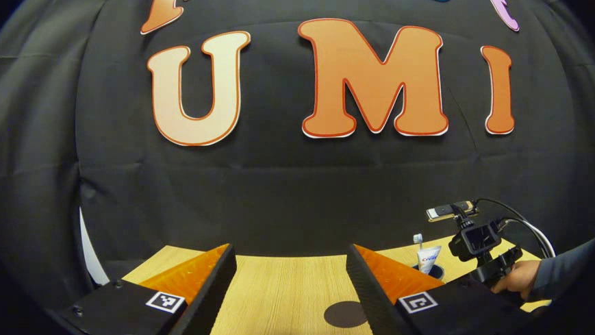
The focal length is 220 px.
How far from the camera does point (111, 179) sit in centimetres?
53.3

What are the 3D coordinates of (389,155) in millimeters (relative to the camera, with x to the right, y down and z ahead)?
(218, -30, 488)

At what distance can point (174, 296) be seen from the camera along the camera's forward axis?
0.069m

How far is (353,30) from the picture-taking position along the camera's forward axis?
41.6 cm

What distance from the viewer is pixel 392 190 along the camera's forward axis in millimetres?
515

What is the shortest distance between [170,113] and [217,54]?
21.3 cm

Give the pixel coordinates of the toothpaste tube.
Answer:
(428, 257)

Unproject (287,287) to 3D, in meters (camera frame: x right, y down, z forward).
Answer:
(-0.022, 0.339, 0.470)

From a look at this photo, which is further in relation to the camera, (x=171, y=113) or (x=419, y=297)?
(x=171, y=113)

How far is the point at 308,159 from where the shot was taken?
500 mm

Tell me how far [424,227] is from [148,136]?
844 millimetres

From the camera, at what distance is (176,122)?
493 millimetres

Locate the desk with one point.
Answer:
(279, 325)

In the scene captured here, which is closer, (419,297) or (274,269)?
(419,297)

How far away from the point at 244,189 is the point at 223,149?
0.124 m

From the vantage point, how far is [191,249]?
59.2 cm

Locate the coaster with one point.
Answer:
[345, 314]

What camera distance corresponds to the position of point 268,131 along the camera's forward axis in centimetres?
49.0

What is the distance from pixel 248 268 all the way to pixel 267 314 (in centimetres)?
20.0
